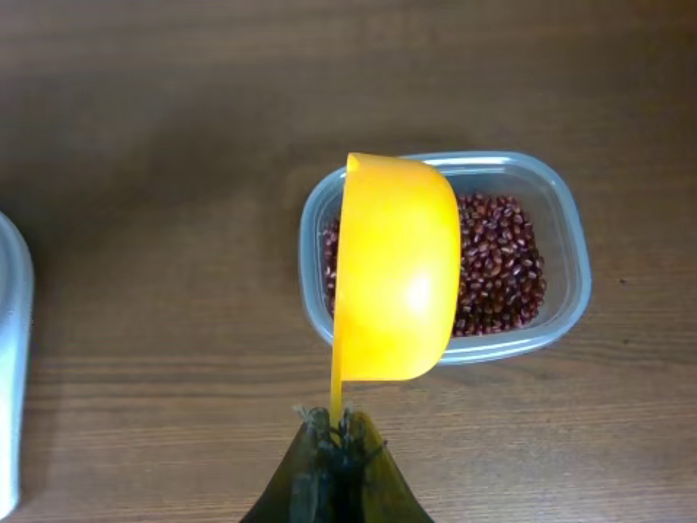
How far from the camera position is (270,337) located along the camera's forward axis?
330 mm

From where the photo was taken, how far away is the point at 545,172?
0.278m

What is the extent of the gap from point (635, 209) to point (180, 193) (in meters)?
0.345

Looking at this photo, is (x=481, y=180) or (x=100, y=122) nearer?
(x=481, y=180)

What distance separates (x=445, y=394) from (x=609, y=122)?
253 millimetres

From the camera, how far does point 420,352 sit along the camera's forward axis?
4.08 inches

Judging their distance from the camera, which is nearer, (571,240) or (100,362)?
(571,240)

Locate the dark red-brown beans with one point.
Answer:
(501, 276)

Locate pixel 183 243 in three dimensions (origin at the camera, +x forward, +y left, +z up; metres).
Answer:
(0.350, 0.123, 0.014)

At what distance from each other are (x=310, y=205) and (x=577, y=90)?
0.258 m

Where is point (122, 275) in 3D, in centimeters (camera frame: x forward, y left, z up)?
(34.4, 16.6, -1.0)

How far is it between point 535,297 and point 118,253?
11.58 inches

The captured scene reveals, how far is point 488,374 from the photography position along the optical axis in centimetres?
32.2

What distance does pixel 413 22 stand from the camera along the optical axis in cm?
40.4

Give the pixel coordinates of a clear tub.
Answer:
(575, 291)

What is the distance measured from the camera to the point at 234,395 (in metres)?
0.320

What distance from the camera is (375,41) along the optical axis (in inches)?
15.70

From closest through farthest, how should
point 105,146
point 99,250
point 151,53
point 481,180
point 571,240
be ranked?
point 571,240
point 481,180
point 99,250
point 105,146
point 151,53

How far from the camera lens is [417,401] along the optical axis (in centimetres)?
31.8
